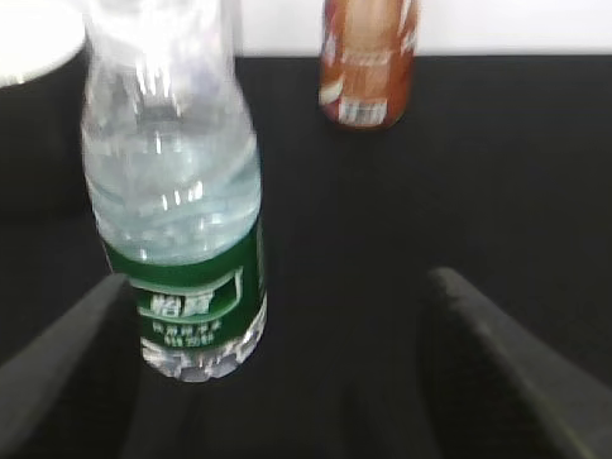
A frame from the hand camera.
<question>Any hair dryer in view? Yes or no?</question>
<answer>no</answer>
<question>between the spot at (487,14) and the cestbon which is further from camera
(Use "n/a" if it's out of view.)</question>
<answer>spot at (487,14)</answer>
